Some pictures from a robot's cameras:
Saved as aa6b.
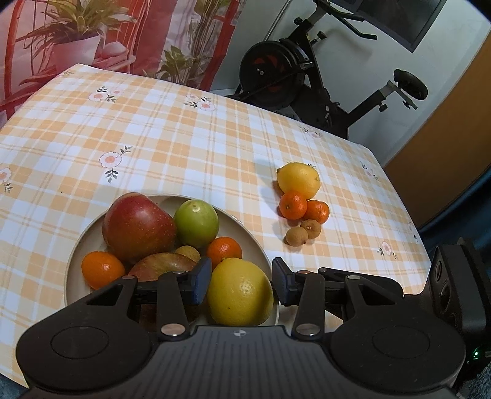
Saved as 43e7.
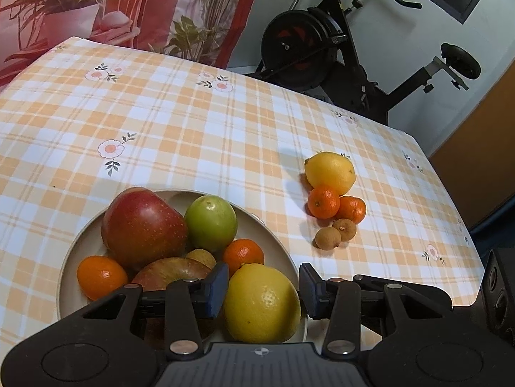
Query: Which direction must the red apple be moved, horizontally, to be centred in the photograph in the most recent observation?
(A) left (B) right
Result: B
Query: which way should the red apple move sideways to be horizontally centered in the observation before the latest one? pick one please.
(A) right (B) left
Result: A
